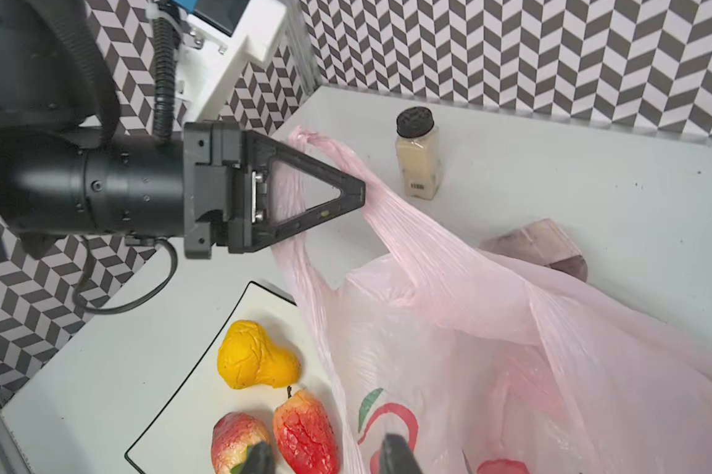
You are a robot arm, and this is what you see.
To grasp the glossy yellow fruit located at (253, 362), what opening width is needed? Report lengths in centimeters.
7.4 cm.
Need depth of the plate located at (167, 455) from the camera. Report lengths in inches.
16.5 in.
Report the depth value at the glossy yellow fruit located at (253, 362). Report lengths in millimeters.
399 mm.
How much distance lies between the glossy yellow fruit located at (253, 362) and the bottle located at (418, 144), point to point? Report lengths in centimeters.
29.1 cm.
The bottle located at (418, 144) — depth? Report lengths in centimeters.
48.1 cm.
